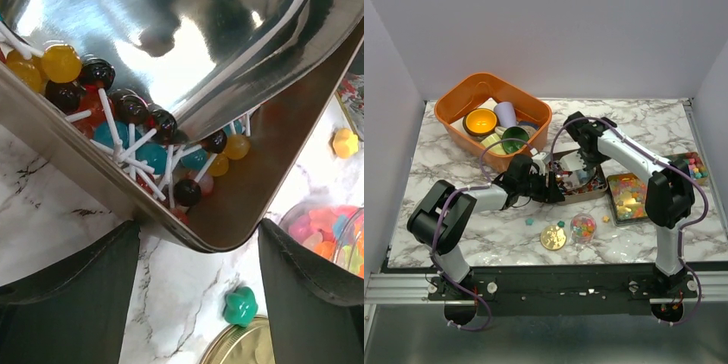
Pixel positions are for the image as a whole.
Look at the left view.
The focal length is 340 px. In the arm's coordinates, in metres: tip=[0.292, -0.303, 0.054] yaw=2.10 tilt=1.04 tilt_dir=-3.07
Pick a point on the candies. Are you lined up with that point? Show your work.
Candies: pixel (153, 158)
Going straight down, the gripper lands at: (175, 223)
Error right in the picture ≈ -0.012 m
Error up in the picture ≈ 0.030 m
Picture right, in the arm's axes = (cos(yaw), sin(yaw)) = (cos(2.10), sin(2.10)) = (-0.505, 0.863)
Picture up, in the arm's axes = (-sin(yaw), cos(yaw)) = (-0.863, -0.505)
Move = error right × picture right + error up × picture up = -0.012 × (-0.505, 0.863) + 0.030 × (-0.863, -0.505) = (-0.020, -0.026) m
New position = tip + move = (0.292, -0.303) + (-0.020, -0.026) = (0.272, -0.329) m
Length of the move = √((-0.020)² + (-0.026)²) = 0.033 m
Lined up (within 0.02 m)? 0.033 ≥ 0.02, so no
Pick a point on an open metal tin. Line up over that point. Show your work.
Open metal tin: pixel (279, 171)
Going straight down, the gripper lands at: (175, 223)
Error right in the picture ≈ 0.027 m
Error up in the picture ≈ 0.025 m
Picture right, in the arm's axes = (cos(yaw), sin(yaw)) = (cos(2.10), sin(2.10)) = (-0.505, 0.863)
Picture up, in the arm's axes = (-sin(yaw), cos(yaw)) = (-0.863, -0.505)
Move = error right × picture right + error up × picture up = 0.027 × (-0.505, 0.863) + 0.025 × (-0.863, -0.505) = (-0.035, 0.011) m
New position = tip + move = (0.292, -0.303) + (-0.035, 0.011) = (0.257, -0.292) m
Length of the move = √((-0.035)² + 0.011²) = 0.037 m
Lined up before moving (within 0.02 m)? 0.037 ≥ 0.02, so no
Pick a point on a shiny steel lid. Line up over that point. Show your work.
Shiny steel lid: pixel (193, 41)
Going straight down, the gripper lands at: (175, 223)
Error right in the picture ≈ 0.009 m
Error up in the picture ≈ 0.091 m
Picture right, in the arm's axes = (cos(yaw), sin(yaw)) = (cos(2.10), sin(2.10)) = (-0.505, 0.863)
Picture up, in the arm's axes = (-sin(yaw), cos(yaw)) = (-0.863, -0.505)
Move = error right × picture right + error up × picture up = 0.009 × (-0.505, 0.863) + 0.091 × (-0.863, -0.505) = (-0.083, -0.038) m
New position = tip + move = (0.292, -0.303) + (-0.083, -0.038) = (0.209, -0.341) m
Length of the move = √((-0.083)² + (-0.038)²) = 0.091 m
Lined up before moving (within 0.02 m)? 0.091 ≥ 0.02, so no
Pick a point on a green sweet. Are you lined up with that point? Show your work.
Green sweet: pixel (239, 305)
Going straight down, the gripper lands at: (175, 223)
Error right in the picture ≈ 0.053 m
Error up in the picture ≈ -0.054 m
Picture right, in the arm's axes = (cos(yaw), sin(yaw)) = (cos(2.10), sin(2.10)) = (-0.505, 0.863)
Picture up, in the arm's axes = (-sin(yaw), cos(yaw)) = (-0.863, -0.505)
Move = error right × picture right + error up × picture up = 0.053 × (-0.505, 0.863) + (-0.054) × (-0.863, -0.505) = (0.020, 0.073) m
New position = tip + move = (0.292, -0.303) + (0.020, 0.073) = (0.312, -0.230) m
Length of the move = √(0.020² + 0.073²) = 0.076 m
Lined up (within 0.02 m)? 0.076 ≥ 0.02, so no
